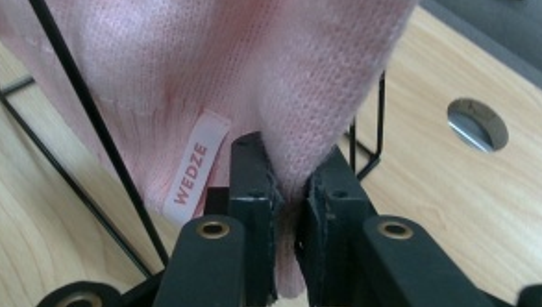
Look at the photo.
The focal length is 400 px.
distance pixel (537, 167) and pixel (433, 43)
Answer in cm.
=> 12.9 centimeters
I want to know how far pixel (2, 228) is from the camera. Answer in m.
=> 0.200 meters
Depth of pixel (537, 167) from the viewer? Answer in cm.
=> 30.8 centimeters
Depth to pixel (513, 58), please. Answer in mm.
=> 1340 millimeters
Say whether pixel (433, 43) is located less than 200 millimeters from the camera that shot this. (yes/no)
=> No
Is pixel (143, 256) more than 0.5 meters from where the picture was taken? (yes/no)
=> No
